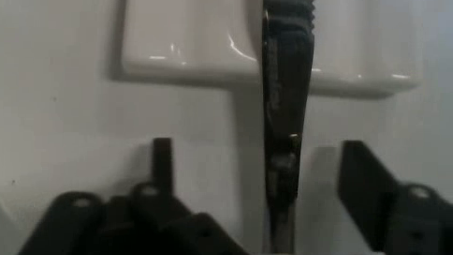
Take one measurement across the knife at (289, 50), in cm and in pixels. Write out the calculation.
True size ≈ 1.7 cm
Opposite edges: (262, 50), (313, 50)
Size in the image = 313 - 262 = 51 px
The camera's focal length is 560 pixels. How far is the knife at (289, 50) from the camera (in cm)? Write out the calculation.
Depth = focal length × true size / size in the image = 560 × 1.7 / 51 = 18.7 cm
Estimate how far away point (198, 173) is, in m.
0.210
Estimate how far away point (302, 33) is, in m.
0.192
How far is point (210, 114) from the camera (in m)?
0.212
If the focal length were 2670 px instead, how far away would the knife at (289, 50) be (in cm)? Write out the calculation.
Depth = focal length × true size / size in the image = 2670 × 1.7 / 51 = 89.0 cm
